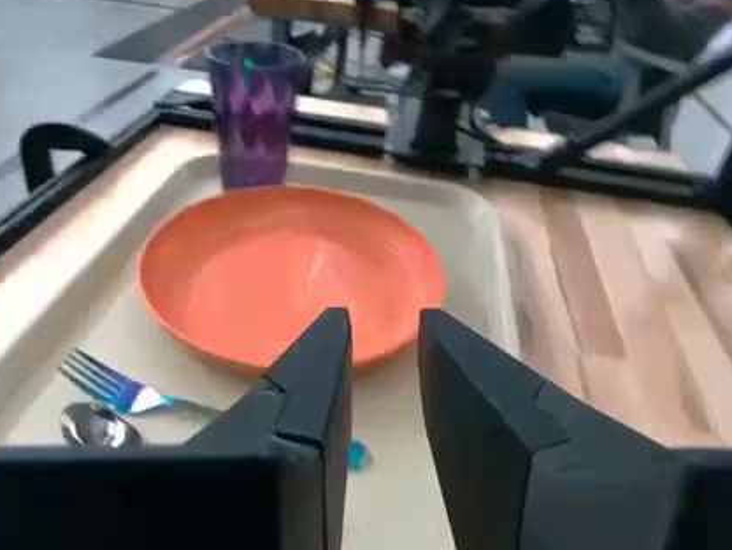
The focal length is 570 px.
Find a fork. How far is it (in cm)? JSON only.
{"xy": [134, 399], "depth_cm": 37.2}
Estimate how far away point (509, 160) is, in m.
0.699
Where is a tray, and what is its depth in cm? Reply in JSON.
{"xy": [99, 320], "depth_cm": 42.9}
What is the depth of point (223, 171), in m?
0.576
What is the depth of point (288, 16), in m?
1.611
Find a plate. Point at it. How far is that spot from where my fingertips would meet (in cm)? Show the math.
Where the fingertips would meet: at (399, 337), depth: about 11.0 cm
Plate: at (278, 252), depth: about 52.1 cm
Ahead = object depth - fingertip depth = 52.1 - 11.0 = 41.1 cm
Right of the fingertips: about -7.2 cm
Down from the fingertips: about -0.6 cm
Distance = sqrt(ahead^2 + right^2 + down^2) = sqrt(41.1^2 + (-7.2)^2 + (-0.6)^2) = 41.7 cm
